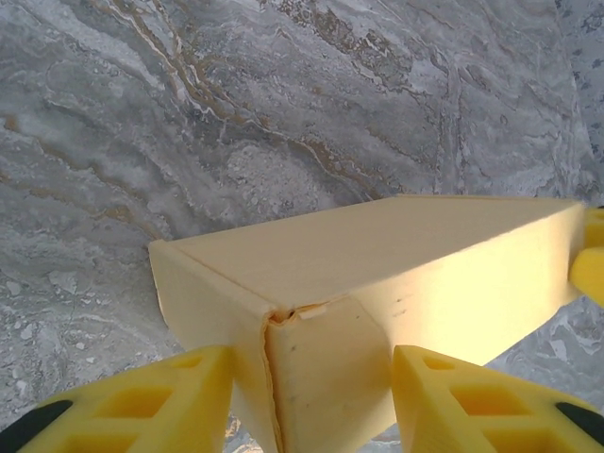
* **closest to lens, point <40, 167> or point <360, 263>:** point <360, 263>
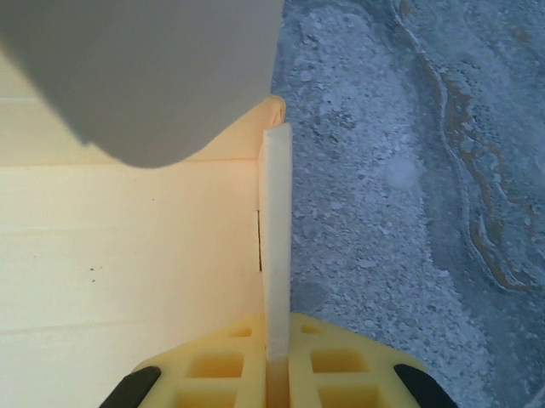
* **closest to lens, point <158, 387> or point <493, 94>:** point <158, 387>
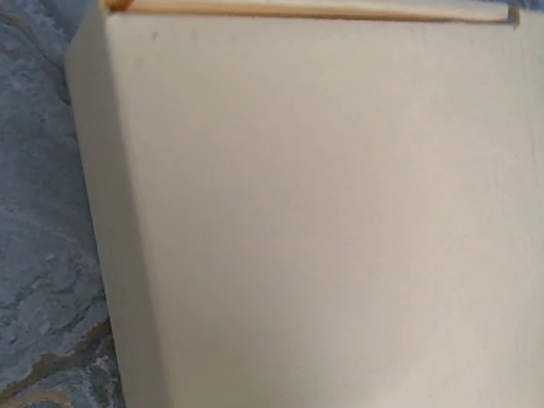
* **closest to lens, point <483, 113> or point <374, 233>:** point <374, 233>
